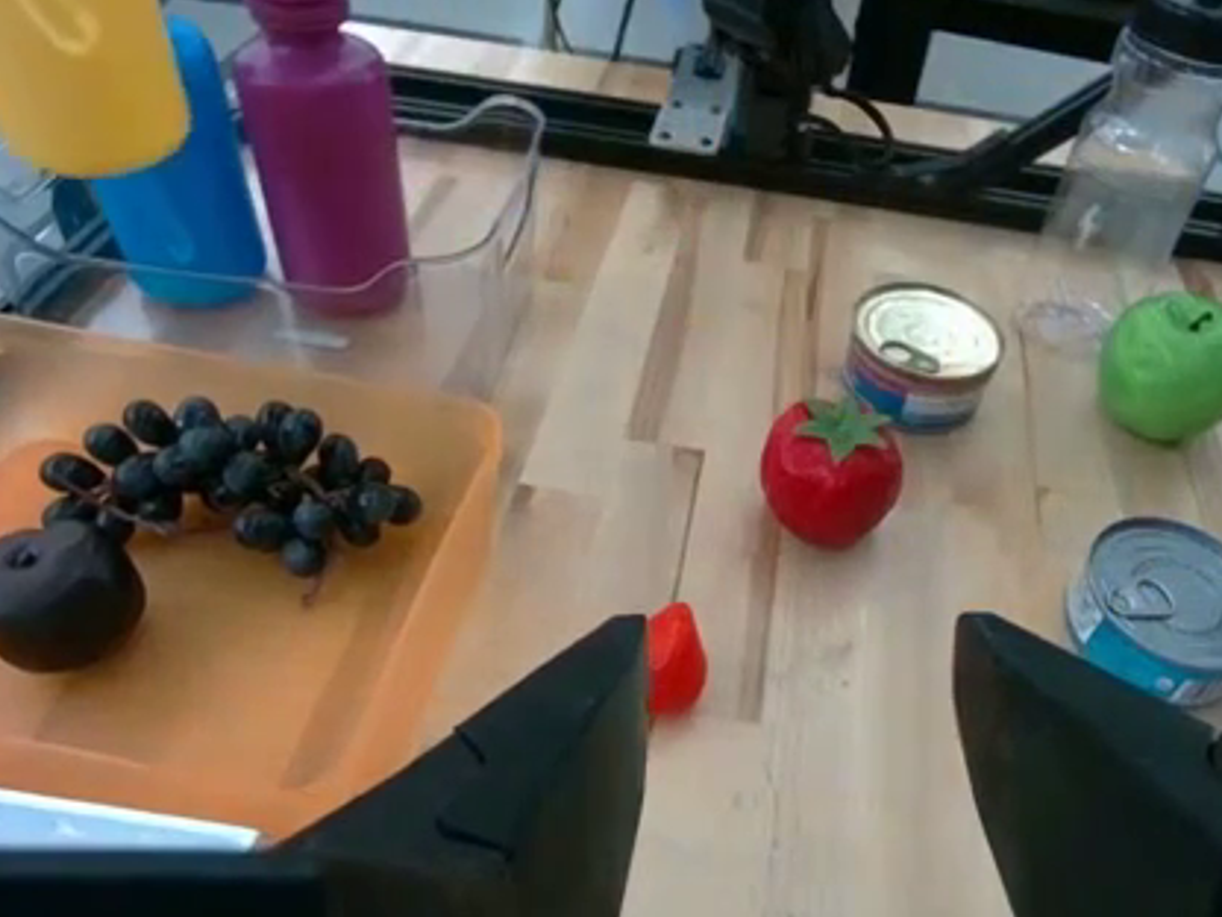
If you cropped inward from the left edge of this photo, which would be cut off first, the blue bottle @ (180, 218) or the green apple? -> the blue bottle
Which side of the photo is the red tomato @ (826, 459) not on, left or right? -> left
If the picture were reflected across its vertical centre line, is the green apple then to the left or right of the red tomato @ (826, 459)? -> left
